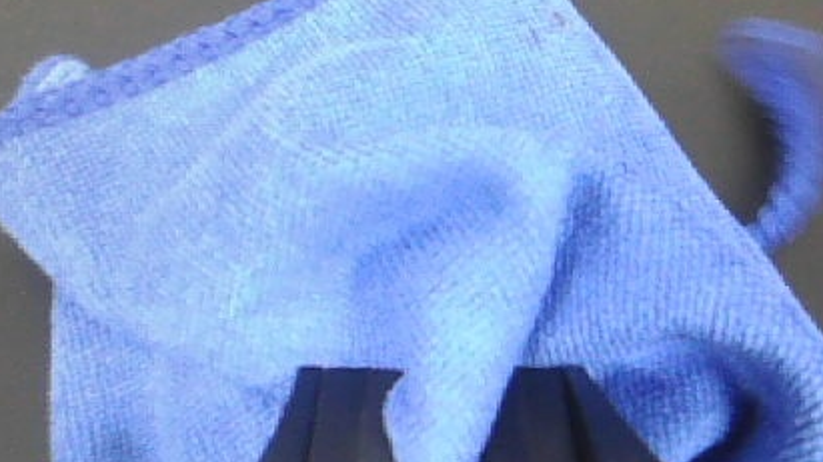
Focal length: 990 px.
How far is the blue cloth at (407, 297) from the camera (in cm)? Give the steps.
Real span: about 10.5 cm
Edges: (53, 339), (769, 255)
Span in pixels = sqrt((769 - 53)^2 + (339 - 255)^2) = 721 px
Distance from the camera = focal length * real span / span in pixels = 990 * 10.5 / 721 = 14.4 cm
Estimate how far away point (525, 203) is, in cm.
13.5
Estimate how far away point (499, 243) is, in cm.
12.9
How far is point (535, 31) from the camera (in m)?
0.160
